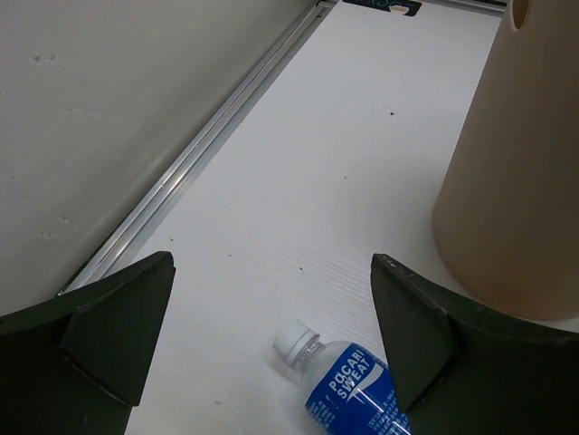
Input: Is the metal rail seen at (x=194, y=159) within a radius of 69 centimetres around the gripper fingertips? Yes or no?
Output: Yes.
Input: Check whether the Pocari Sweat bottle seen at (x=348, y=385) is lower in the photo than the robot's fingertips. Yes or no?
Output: Yes.
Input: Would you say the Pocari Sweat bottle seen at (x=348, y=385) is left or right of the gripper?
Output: Should be right.
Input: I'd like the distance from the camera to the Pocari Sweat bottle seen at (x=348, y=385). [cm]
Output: Roughly 22.9 centimetres.
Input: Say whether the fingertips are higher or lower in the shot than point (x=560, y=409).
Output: The fingertips are higher in the shot.
